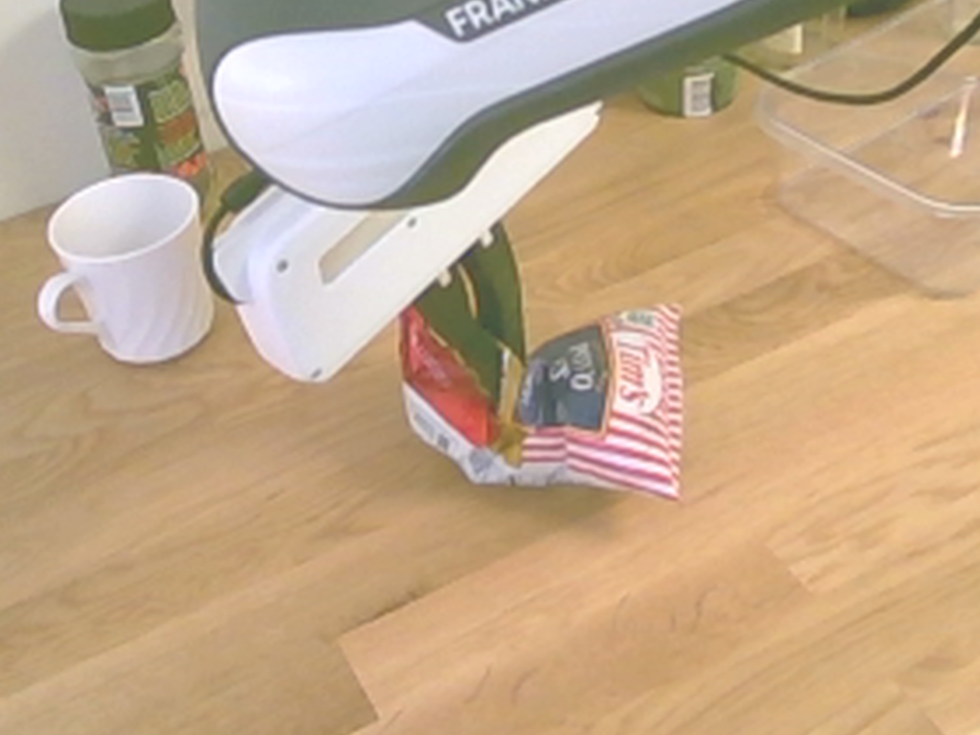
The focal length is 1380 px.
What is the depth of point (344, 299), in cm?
58.3
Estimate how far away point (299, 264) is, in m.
0.56
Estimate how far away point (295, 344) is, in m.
0.57
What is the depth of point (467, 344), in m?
0.66
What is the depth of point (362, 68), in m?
0.38
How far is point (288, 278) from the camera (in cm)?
55.7
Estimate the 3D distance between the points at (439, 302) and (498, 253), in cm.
3.9
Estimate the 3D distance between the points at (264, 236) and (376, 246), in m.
0.06
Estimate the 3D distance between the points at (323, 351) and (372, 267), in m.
0.04
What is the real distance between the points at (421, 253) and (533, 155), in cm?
7.3
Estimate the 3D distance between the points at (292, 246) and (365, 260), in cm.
4.1
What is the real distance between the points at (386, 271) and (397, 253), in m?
0.009
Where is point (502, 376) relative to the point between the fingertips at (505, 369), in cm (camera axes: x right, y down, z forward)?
-0.1, 0.2, -1.7
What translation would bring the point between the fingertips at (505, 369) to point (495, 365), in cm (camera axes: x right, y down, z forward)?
-0.5, -0.4, -2.3
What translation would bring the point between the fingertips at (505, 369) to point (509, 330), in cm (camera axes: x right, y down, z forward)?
0.2, -2.1, -2.2
